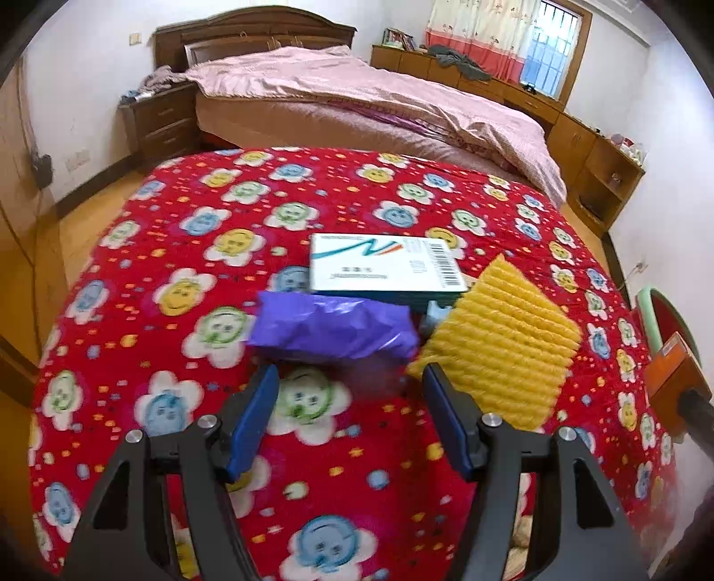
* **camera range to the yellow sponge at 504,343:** 4.6 inches.
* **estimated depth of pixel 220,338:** 5.2 inches.
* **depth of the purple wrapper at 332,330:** 4.6 inches.
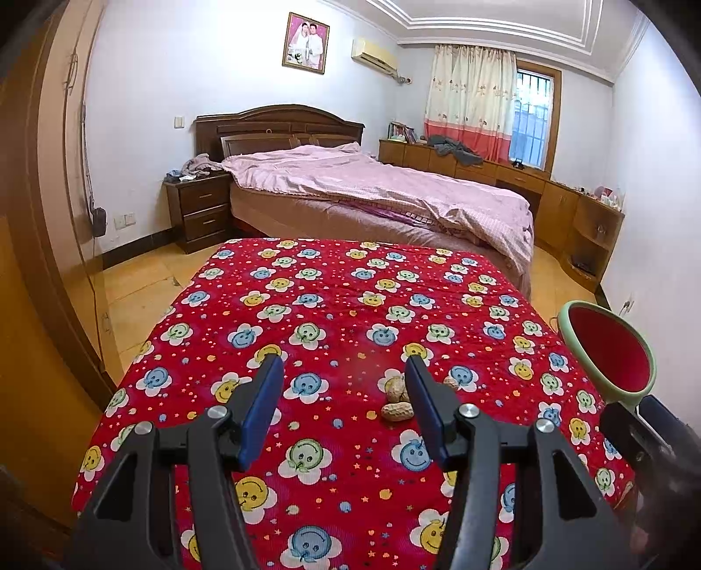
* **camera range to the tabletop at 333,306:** 13.7 inches.
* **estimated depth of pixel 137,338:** 37.4 inches.
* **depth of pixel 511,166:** 104.3 inches.
